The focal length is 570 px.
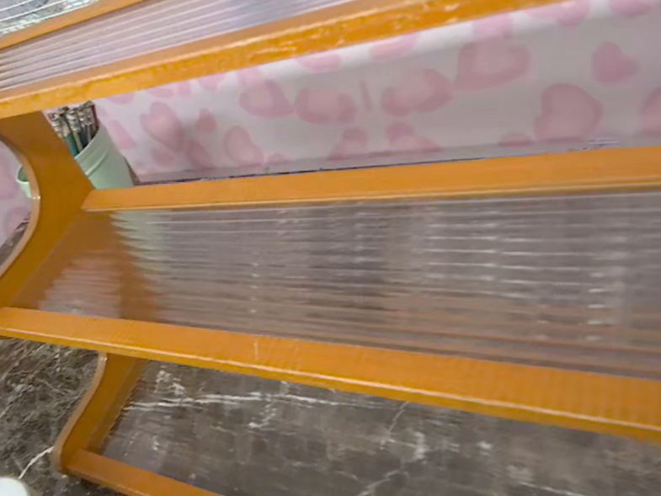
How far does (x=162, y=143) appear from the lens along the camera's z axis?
0.790 meters

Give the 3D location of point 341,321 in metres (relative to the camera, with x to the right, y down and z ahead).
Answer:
(0.004, 0.037, 0.297)

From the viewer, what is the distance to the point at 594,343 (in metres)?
0.249

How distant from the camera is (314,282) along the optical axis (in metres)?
0.324

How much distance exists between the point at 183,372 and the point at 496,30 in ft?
1.353

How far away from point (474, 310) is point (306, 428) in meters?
0.215

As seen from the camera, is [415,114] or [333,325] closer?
[333,325]

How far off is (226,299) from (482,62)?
37.2 cm

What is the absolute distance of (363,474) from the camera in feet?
1.324

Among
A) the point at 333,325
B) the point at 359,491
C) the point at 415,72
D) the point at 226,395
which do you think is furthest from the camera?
the point at 415,72

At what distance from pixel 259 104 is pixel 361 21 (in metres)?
0.520

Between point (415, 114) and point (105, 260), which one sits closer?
point (105, 260)

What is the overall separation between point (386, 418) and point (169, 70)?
0.973 ft

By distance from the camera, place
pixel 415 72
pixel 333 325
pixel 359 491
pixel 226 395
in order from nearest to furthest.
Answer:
1. pixel 333 325
2. pixel 359 491
3. pixel 226 395
4. pixel 415 72

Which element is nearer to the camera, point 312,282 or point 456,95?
point 312,282

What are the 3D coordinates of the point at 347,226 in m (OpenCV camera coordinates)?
(0.007, -0.011, 0.346)

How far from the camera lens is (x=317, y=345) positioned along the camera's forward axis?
28.5cm

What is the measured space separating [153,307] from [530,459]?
10.21 inches

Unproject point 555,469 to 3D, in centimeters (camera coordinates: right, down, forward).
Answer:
(13.8, 13.2, 37.2)

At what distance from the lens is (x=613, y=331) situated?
0.822ft

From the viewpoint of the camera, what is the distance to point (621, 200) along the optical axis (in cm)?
29.6

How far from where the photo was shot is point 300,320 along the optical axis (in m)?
0.306

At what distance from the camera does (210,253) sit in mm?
373
